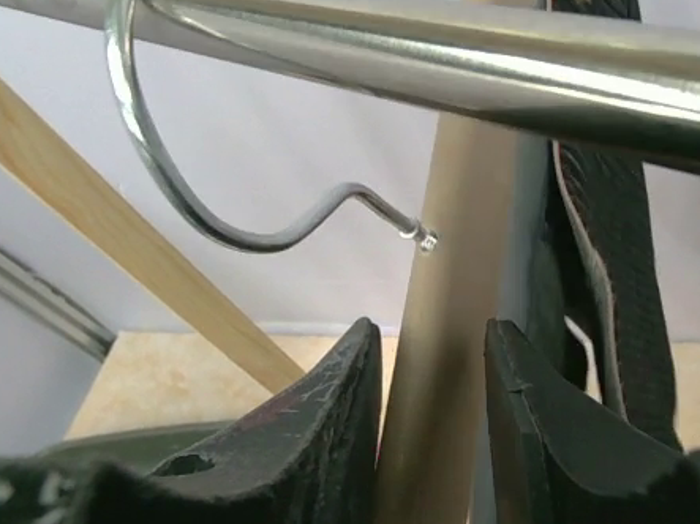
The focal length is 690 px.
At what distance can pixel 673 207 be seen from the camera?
466 millimetres

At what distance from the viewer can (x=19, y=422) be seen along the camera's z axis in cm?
89.1

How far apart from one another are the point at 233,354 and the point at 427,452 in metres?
0.27

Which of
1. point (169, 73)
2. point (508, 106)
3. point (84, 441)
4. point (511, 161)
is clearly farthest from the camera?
point (84, 441)

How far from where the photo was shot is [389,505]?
0.414 ft

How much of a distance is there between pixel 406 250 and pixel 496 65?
53.7 centimetres

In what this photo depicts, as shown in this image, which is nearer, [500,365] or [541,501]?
[541,501]

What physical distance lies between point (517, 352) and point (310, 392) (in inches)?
1.45

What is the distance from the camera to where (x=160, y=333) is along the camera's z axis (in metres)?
0.91

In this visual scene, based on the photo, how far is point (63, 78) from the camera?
1.837 feet

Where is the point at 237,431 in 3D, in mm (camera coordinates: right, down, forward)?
(-14, 21, 90)

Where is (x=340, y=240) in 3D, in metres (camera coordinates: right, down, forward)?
(-0.006, -0.020, 0.642)

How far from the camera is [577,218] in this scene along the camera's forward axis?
0.18 meters

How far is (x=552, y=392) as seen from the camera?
0.315 ft

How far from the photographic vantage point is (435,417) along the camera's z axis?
13.4 cm

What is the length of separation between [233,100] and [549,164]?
385 mm

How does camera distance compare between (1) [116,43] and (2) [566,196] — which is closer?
(1) [116,43]

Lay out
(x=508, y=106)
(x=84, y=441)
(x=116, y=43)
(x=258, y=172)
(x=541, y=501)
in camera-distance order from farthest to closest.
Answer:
(x=84, y=441) > (x=258, y=172) > (x=116, y=43) > (x=508, y=106) > (x=541, y=501)

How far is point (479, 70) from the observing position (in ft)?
0.30

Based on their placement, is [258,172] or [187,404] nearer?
[258,172]

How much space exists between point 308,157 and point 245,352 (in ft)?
0.69

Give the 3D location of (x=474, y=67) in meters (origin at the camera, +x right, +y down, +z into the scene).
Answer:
(0.017, -0.027, 0.092)

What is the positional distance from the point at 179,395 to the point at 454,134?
2.425 ft
